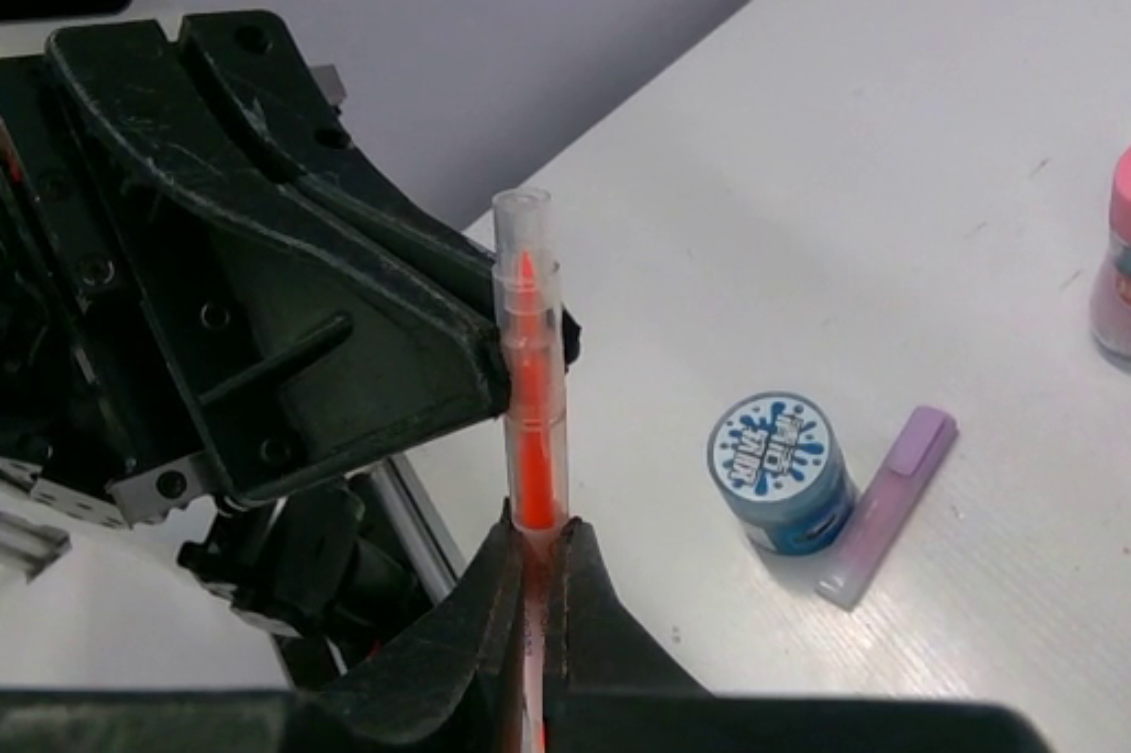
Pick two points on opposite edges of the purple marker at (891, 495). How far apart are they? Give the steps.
Physical span ≈ 11.6 cm
Edge pixels: (831, 598), (942, 411)
Apparent span = √((942 - 831)² + (598 - 411)²) = 217 px
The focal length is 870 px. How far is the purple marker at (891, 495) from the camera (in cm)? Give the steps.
Depth = focal length × physical span / apparent span = 870 × 11.6 / 217 = 46.5 cm
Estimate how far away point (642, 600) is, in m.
0.491
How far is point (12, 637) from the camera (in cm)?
69.5
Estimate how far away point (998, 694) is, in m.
0.396
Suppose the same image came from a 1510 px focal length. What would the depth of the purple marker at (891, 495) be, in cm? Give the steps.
Depth = focal length × physical span / apparent span = 1510 × 11.6 / 217 = 80.7 cm
